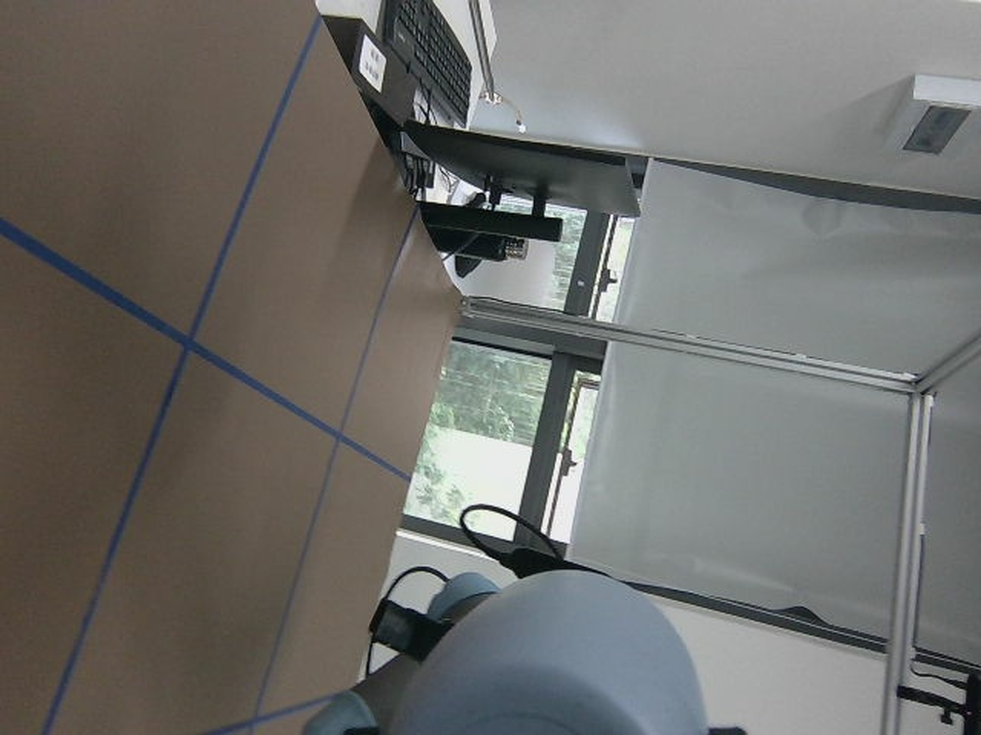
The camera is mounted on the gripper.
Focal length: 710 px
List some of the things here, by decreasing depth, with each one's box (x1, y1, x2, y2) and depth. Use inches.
1. ceiling light: [889, 75, 981, 155], 88.1 in
2. black keyboard: [383, 0, 472, 126], 52.1 in
3. aluminum frame: [461, 297, 981, 735], 51.1 in
4. black computer monitor: [405, 121, 639, 217], 42.1 in

